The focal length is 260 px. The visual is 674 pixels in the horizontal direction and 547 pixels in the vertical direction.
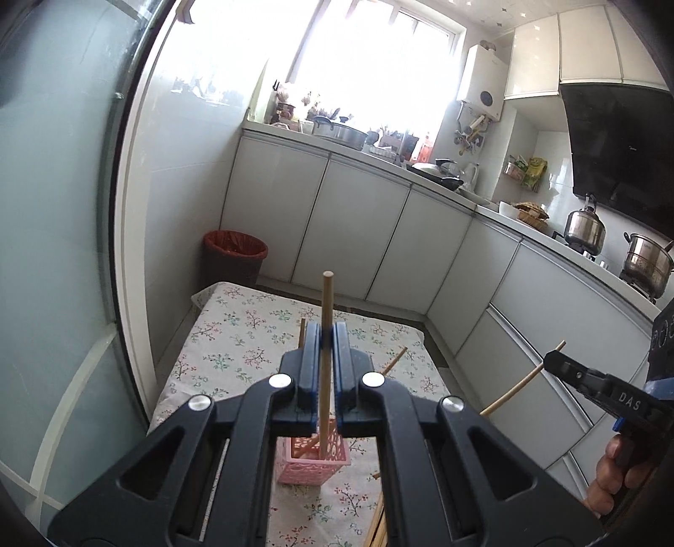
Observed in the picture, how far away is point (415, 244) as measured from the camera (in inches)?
48.36

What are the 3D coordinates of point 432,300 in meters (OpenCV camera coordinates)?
(0.611, 0.202, 1.380)

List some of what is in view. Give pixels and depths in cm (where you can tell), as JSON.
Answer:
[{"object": "floral tablecloth", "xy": [236, 332], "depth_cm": 51.1}, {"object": "wooden chopstick", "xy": [327, 303]}, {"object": "pink lattice basket", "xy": [314, 465], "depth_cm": 23.4}, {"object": "red liner", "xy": [234, 256], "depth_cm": 86.8}]

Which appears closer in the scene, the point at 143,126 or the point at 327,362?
the point at 327,362

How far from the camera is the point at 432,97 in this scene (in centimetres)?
145.3

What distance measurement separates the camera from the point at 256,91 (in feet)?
2.901

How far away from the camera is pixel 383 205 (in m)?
1.139

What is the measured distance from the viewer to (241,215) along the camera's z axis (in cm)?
111.1

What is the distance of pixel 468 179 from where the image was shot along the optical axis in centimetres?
148.9

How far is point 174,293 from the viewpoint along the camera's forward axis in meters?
0.740

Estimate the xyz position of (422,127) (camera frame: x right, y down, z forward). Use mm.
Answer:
(679, -959, 1541)

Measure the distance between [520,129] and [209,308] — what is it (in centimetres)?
198.6

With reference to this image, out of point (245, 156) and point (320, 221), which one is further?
point (320, 221)

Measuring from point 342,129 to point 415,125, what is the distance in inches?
32.55

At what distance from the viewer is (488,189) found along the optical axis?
4.676 feet

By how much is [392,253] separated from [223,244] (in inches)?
31.05

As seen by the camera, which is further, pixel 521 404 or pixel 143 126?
pixel 521 404

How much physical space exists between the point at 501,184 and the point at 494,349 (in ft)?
3.612
